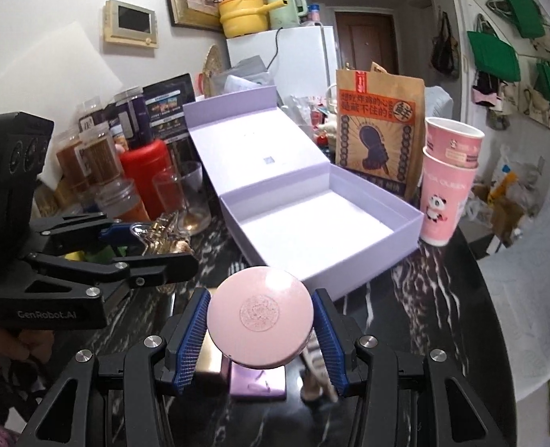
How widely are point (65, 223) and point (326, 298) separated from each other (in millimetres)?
196

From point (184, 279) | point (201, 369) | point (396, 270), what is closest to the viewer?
point (184, 279)

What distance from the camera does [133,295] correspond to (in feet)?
1.009

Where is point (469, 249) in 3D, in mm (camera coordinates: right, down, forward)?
(313, 39, 302)

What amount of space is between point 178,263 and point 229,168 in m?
0.317

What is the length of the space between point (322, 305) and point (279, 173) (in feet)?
1.134

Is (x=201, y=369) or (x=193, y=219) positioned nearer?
(x=201, y=369)

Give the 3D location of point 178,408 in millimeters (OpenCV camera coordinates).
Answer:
(-91, 180, 175)

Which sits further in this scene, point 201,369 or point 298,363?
point 298,363

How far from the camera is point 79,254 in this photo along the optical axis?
323 millimetres

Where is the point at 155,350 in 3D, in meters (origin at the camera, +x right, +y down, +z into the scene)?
(-0.040, 0.044, 0.069)

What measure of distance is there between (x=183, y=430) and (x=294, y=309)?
0.612 feet

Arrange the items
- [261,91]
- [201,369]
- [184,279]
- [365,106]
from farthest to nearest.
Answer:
[261,91] → [365,106] → [201,369] → [184,279]

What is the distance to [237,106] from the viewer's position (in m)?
0.512

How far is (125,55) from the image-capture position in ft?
1.630

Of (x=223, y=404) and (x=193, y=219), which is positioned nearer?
(x=223, y=404)

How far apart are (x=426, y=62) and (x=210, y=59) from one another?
2.672 m

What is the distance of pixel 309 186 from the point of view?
0.461 metres

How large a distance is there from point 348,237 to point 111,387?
13.64 inches

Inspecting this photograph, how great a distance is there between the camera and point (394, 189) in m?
0.401

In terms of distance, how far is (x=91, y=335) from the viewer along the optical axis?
0.801 ft

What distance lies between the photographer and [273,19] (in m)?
0.882

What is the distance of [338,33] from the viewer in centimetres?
285.7
